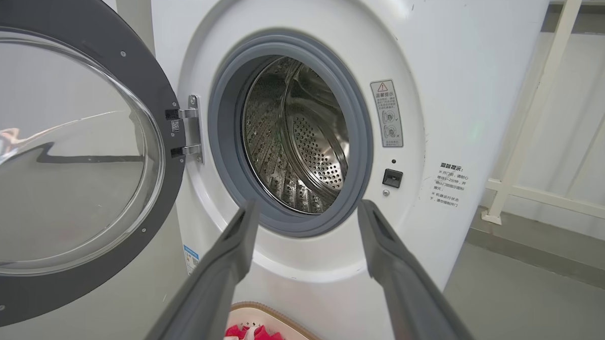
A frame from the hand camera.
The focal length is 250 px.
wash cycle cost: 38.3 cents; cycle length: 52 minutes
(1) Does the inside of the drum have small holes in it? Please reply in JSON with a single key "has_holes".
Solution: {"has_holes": true}
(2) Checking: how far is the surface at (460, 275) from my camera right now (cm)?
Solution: 85.4
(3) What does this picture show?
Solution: A gripper's two dark fingers point toward a white front-loading washing machine with its round door open, and a basket holding something red sits below.
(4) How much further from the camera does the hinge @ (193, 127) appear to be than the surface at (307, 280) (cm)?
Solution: 9.0
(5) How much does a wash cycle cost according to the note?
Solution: A wash cycle costs 38.3 cents.
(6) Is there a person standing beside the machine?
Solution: No, nobody is there.
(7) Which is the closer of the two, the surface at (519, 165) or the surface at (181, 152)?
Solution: surface at (181, 152)
